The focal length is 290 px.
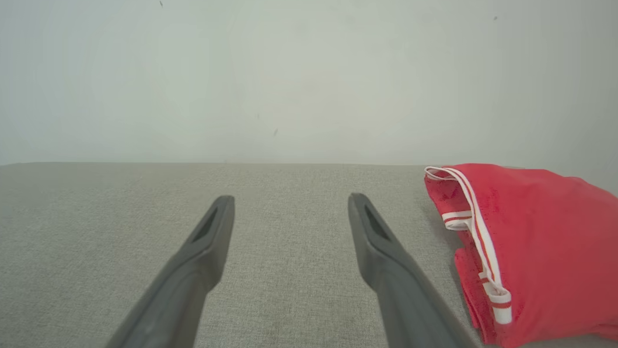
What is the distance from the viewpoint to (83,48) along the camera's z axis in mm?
547

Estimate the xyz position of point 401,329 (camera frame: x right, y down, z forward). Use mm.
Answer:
(22, 37, 66)

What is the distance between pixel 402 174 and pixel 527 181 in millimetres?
166

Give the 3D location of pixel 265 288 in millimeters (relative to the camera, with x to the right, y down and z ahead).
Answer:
(-36, 97, 234)

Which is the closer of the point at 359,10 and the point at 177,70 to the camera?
the point at 359,10

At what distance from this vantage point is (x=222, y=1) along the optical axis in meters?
0.496

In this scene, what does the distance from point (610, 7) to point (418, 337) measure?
674 millimetres

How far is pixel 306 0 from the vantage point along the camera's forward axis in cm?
48.7

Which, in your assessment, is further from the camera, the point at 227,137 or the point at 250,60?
the point at 227,137

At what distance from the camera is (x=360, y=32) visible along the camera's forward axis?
502 mm

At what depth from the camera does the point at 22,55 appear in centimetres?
56.1

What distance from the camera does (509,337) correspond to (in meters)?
0.178

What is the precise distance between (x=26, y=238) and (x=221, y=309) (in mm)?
261

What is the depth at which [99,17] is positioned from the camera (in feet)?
1.709

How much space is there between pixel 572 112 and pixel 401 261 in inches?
25.78

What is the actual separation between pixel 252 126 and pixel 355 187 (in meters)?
0.300

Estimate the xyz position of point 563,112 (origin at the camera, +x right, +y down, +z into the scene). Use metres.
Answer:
(0.465, -0.113, 0.529)

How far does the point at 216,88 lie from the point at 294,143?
7.30 inches

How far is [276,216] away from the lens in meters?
0.319

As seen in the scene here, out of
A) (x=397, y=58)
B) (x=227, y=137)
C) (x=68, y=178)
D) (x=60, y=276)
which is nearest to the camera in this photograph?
(x=60, y=276)

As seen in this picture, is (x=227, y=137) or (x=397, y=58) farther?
(x=227, y=137)

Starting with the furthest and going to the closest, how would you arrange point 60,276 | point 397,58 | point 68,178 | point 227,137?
point 227,137, point 397,58, point 68,178, point 60,276

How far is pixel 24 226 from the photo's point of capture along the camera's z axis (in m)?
0.316
